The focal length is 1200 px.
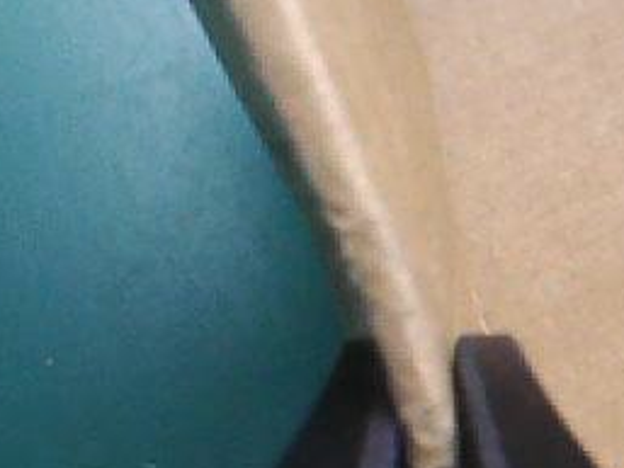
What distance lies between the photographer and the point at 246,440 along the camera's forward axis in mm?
313

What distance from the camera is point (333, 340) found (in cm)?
31.5

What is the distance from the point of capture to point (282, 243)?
1.034 feet

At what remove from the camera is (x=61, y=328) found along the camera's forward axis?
313 millimetres

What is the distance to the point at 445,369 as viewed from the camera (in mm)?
105

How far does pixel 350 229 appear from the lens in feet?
0.33

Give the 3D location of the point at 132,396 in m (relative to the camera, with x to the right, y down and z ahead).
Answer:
(-0.044, 0.040, 0.313)

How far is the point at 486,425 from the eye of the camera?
97 millimetres

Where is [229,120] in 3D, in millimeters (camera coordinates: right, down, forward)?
(-22, -30, 315)

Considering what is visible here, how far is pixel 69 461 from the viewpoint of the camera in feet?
1.02

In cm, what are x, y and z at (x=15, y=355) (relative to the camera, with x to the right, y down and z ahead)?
(-7.3, 2.9, 31.2)

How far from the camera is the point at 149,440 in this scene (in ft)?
1.02
